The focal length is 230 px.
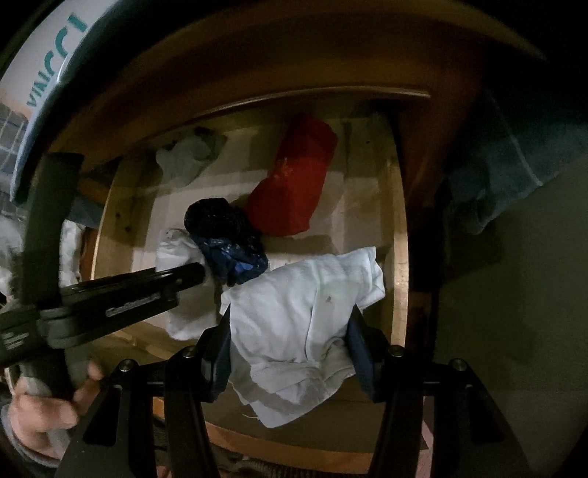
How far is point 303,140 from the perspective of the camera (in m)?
0.194

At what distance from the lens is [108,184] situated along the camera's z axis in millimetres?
243

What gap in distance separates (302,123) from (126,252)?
302 mm

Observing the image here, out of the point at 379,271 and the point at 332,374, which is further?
the point at 379,271

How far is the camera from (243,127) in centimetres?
27.9

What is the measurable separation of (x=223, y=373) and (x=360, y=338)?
5.7 centimetres

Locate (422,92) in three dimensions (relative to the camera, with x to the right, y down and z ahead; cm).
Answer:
(6.8, -8.3, 8.4)

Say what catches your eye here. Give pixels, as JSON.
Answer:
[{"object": "blue cloth", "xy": [488, 183]}]

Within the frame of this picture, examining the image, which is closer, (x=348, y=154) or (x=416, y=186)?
(x=416, y=186)

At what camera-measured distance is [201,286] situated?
0.625 ft

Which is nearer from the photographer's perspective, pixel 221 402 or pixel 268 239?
pixel 221 402

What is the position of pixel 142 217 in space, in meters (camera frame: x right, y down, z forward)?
(-0.237, -0.050, 0.296)

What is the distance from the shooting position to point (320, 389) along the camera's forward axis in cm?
9.0

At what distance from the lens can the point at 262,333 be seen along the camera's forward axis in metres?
0.095

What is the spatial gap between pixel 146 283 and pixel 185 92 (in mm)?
109

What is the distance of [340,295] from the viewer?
102mm

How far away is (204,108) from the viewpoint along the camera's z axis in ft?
0.359

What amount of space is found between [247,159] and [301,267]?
0.207 m
